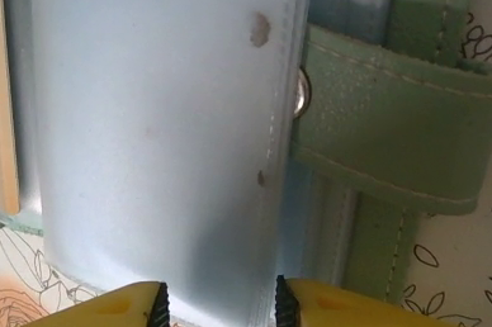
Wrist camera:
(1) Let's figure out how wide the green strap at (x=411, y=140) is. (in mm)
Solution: 28
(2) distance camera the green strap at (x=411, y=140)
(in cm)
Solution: 7.4
